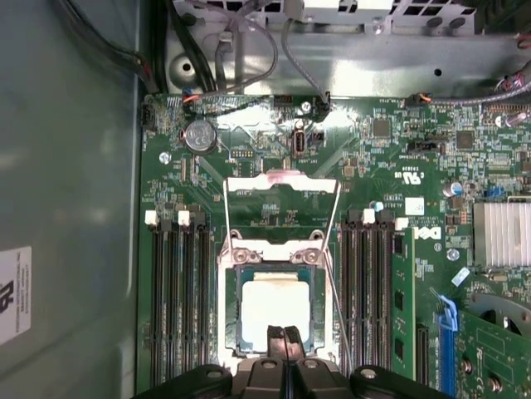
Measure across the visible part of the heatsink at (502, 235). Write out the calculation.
True size ≈ 4.2 cm
Opposite edges: (502, 203), (502, 267)
Size in pixels = 267 - 203 = 64 px
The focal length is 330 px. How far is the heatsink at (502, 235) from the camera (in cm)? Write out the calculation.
Depth = focal length · true size / size in pixels = 330 · 4.2 / 64 = 21.7 cm
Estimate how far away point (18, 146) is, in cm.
11.2
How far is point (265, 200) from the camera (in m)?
0.220
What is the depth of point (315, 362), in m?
0.113
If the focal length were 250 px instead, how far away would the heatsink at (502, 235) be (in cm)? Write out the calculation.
Depth = focal length · true size / size in pixels = 250 · 4.2 / 64 = 16.4 cm
